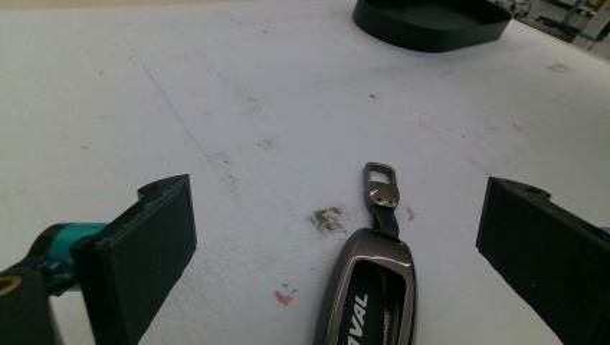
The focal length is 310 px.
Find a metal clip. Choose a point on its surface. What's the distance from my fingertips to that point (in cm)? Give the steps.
Where the fingertips would meet: pixel (331, 193), depth ≈ 11.4 cm
Metal clip: pixel (381, 196), depth ≈ 19.8 cm
Forward = object depth - fingertip depth = 19.8 - 11.4 = 8.4 cm
Right of the fingertips ≈ 3.9 cm
Down from the fingertips ≈ 0.7 cm
Distance = √(forward² + right² + down²) = √(8.4² + 3.9² + 0.7²) = 9.3 cm
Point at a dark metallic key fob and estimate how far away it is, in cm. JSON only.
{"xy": [367, 311], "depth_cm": 14.3}
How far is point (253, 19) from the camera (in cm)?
38.1
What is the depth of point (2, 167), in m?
0.172
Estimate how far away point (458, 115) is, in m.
0.304
